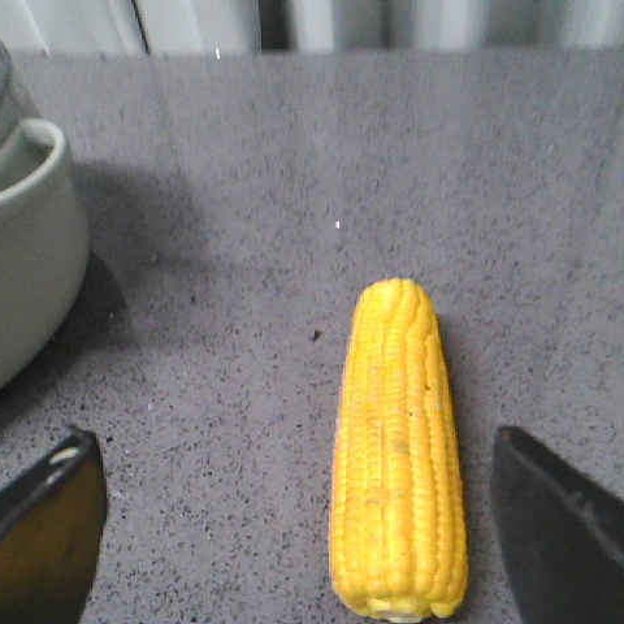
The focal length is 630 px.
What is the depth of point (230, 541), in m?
0.275
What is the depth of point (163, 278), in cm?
39.5
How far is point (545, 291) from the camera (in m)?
0.360
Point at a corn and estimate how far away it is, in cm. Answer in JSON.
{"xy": [395, 525], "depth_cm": 22.5}
